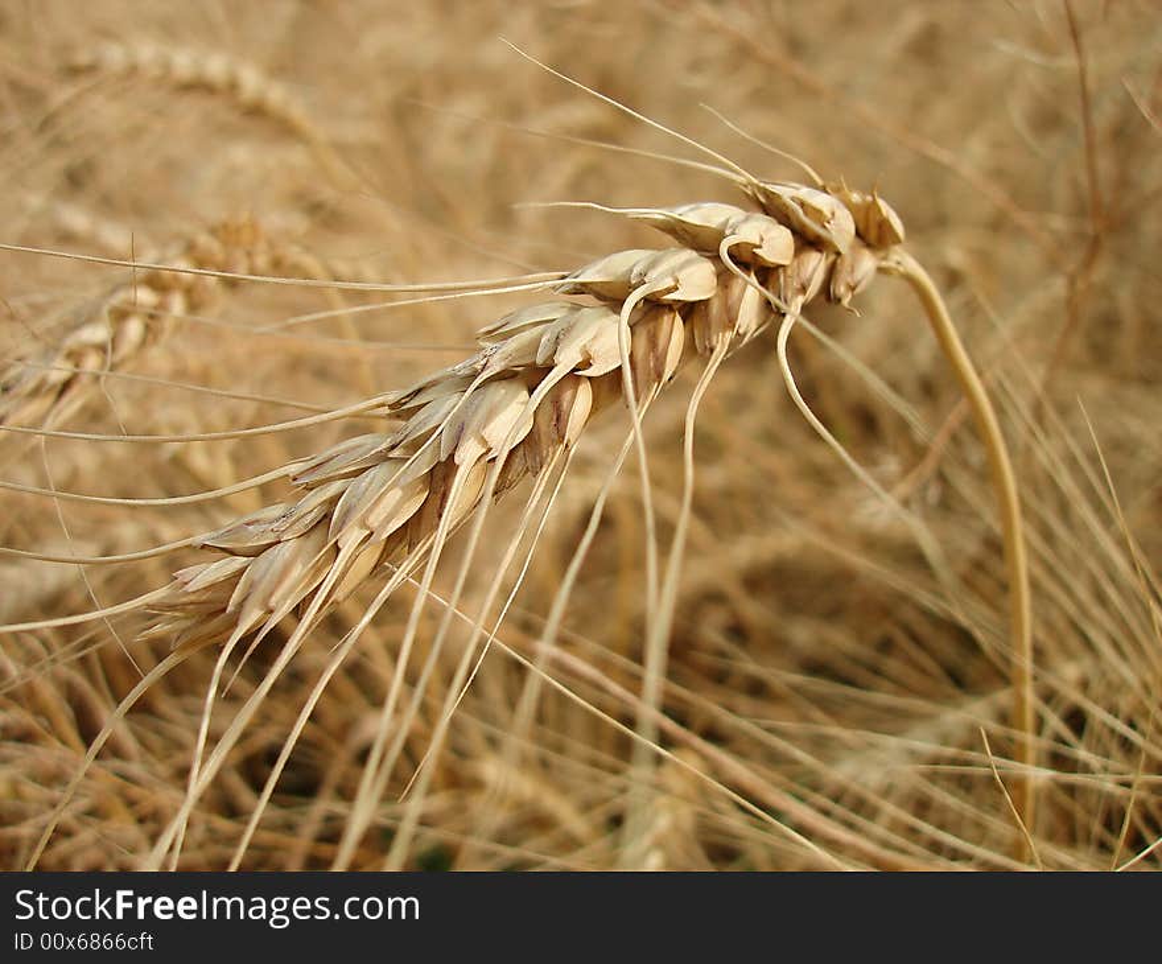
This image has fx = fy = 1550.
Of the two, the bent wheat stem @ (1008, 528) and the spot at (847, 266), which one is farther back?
the bent wheat stem @ (1008, 528)
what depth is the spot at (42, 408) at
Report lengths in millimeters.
163 mm
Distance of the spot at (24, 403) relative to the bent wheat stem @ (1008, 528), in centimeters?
10.6 cm
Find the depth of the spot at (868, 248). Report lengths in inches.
5.9 in
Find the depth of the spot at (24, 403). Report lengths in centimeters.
15.9 cm
